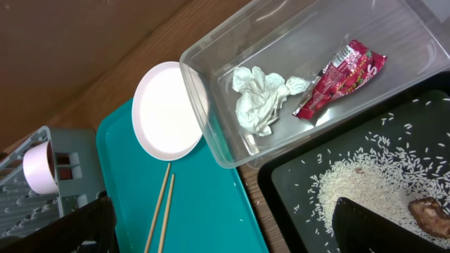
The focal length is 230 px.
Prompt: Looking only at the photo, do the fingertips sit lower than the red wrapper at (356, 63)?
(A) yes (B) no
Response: (A) yes

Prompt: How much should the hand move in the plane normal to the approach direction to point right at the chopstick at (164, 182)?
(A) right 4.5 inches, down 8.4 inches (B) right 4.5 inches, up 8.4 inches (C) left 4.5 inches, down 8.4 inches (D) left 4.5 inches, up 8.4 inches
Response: (C) left 4.5 inches, down 8.4 inches

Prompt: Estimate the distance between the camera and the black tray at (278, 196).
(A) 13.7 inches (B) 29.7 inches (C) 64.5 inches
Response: (A) 13.7 inches

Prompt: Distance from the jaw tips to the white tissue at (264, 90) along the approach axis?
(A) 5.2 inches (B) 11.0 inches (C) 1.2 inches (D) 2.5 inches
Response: (B) 11.0 inches

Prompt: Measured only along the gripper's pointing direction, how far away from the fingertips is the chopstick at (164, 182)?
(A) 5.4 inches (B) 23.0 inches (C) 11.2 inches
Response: (C) 11.2 inches

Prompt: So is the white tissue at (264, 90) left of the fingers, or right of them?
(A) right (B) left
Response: (A) right

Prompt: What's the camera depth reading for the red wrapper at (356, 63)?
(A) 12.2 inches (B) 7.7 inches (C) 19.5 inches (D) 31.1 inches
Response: (A) 12.2 inches

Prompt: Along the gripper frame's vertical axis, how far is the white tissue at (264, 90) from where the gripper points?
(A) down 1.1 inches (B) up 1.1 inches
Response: (A) down 1.1 inches

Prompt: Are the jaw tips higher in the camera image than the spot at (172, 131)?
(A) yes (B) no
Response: (B) no

